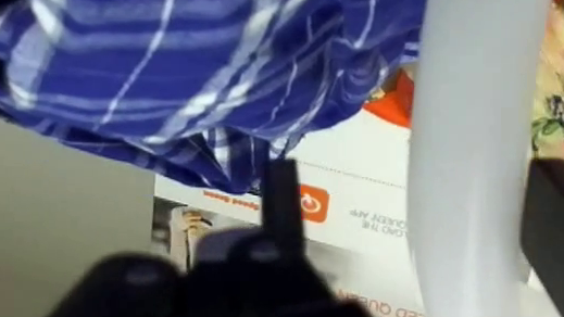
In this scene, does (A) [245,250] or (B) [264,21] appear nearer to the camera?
(A) [245,250]

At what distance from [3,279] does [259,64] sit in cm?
99.4

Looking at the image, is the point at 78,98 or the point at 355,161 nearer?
the point at 78,98

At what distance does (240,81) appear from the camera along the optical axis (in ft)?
0.71

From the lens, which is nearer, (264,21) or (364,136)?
(264,21)

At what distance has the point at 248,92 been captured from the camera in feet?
0.77

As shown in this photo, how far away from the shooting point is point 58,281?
1078 mm

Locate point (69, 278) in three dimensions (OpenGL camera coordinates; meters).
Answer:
(-0.285, -0.160, -1.068)

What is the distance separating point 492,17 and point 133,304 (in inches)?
3.10

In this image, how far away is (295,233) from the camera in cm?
13.4

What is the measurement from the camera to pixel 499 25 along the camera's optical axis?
0.14 m

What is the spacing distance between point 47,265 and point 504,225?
0.99 m

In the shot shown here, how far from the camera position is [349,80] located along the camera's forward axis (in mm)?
270

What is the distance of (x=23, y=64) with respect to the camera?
19.8 centimetres

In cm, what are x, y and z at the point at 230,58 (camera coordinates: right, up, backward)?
(-1.2, 2.4, -19.1)

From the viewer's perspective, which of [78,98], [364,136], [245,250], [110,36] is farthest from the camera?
[364,136]

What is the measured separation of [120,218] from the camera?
3.302 feet

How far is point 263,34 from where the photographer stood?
187mm

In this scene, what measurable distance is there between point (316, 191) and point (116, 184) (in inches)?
10.37

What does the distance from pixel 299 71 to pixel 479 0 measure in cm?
10.9

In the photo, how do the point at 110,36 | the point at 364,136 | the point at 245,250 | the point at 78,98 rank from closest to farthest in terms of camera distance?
the point at 245,250 < the point at 110,36 < the point at 78,98 < the point at 364,136

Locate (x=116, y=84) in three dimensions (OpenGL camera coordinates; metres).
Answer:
(-0.041, 0.019, -0.197)

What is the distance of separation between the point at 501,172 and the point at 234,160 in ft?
0.94
